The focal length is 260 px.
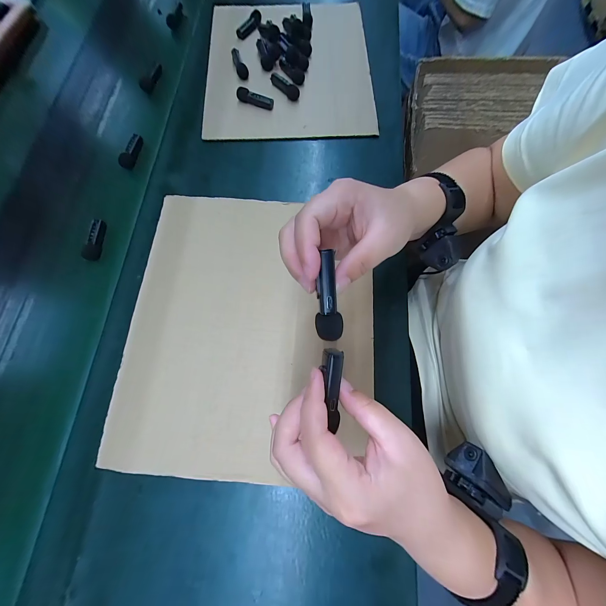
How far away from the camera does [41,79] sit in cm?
62.1

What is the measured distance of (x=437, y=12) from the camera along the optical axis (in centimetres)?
71.1

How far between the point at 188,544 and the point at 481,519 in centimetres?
29.0

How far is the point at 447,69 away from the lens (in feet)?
1.929

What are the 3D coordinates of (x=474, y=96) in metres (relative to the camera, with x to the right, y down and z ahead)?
(0.384, -0.462, 0.582)

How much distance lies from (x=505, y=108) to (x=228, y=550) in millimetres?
916

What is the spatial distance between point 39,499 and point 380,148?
2.179ft

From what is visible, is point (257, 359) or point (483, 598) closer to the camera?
point (483, 598)

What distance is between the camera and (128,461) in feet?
0.908

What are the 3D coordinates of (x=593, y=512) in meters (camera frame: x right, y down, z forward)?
(0.170, 0.122, 0.152)

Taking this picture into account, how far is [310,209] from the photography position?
172 millimetres

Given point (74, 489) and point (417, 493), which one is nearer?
point (417, 493)

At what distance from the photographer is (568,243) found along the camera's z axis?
0.182 meters

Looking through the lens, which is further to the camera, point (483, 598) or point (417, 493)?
point (483, 598)

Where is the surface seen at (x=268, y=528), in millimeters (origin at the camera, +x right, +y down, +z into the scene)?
(-38, 248, 285)

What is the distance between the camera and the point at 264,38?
0.483m

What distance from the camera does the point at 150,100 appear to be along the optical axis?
0.488m

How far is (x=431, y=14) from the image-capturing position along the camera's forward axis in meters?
0.706

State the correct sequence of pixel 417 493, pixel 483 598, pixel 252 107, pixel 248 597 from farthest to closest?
pixel 252 107, pixel 248 597, pixel 483 598, pixel 417 493

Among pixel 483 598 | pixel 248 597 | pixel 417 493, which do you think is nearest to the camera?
pixel 417 493

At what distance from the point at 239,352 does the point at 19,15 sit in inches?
33.93

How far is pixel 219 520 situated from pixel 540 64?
1.011 metres

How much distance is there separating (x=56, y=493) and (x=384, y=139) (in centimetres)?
65.6
